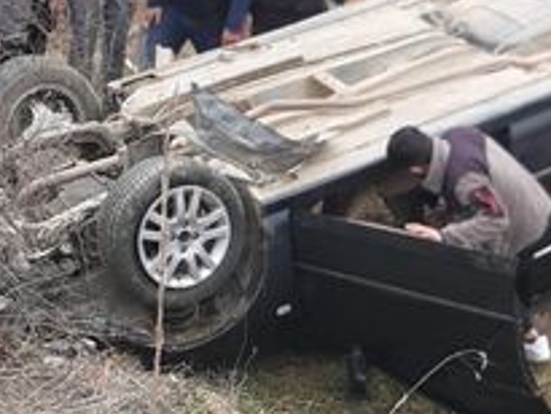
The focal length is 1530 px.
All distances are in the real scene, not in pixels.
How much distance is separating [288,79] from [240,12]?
115 cm

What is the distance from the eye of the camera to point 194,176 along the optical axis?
18.1ft

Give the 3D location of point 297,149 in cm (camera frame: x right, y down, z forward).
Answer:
(8, -22, 596)

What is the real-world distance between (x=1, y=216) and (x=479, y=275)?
167cm

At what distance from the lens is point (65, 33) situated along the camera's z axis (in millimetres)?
6448

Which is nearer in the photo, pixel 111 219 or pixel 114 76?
pixel 111 219

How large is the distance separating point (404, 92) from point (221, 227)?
128cm

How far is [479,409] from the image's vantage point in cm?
590

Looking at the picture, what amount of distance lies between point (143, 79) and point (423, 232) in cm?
156

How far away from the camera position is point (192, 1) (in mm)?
7640

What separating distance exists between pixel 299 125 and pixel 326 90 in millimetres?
327

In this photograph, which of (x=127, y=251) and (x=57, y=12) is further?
(x=57, y=12)

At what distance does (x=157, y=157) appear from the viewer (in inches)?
228

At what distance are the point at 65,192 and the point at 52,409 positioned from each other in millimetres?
1078

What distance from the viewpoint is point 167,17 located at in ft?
25.6

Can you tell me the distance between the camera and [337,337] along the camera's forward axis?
239 inches

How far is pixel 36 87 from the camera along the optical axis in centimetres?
602

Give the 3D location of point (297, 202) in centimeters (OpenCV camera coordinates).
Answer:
(8, -2, 588)

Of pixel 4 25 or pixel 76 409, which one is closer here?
pixel 76 409

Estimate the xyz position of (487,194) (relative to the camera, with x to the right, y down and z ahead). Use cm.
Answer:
(79, -4, 572)

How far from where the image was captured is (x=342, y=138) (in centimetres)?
617
